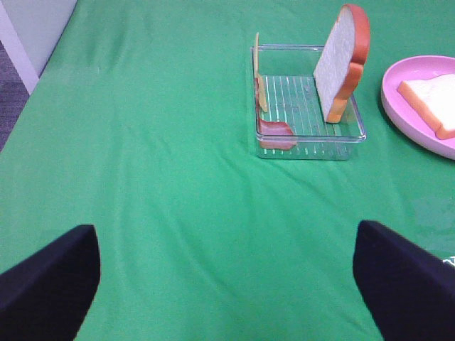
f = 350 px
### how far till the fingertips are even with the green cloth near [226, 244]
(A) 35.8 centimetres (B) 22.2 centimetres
(B)

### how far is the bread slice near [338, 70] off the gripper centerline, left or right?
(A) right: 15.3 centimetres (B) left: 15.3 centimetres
(A)

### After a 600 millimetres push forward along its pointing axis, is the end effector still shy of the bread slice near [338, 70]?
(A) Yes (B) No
(B)

